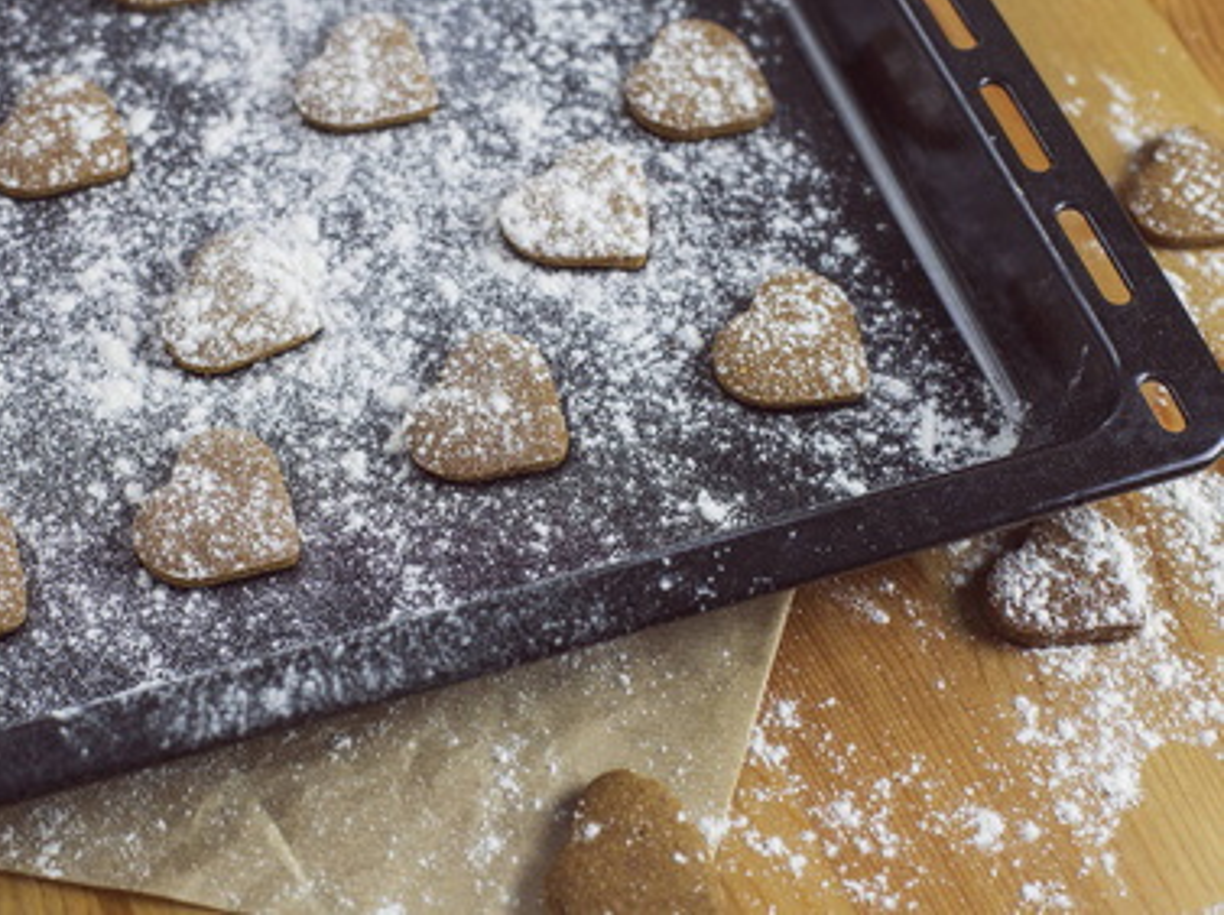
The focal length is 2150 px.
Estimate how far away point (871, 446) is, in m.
0.649
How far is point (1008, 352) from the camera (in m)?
0.668
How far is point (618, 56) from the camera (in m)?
0.721
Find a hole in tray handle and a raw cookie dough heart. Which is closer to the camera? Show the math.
Hole in tray handle: at (1095, 254), depth ≈ 70.5 cm
Raw cookie dough heart: at (1073, 579), depth ≈ 64.0 cm
Depths: 64.0 < 70.5
Closer to the camera: raw cookie dough heart
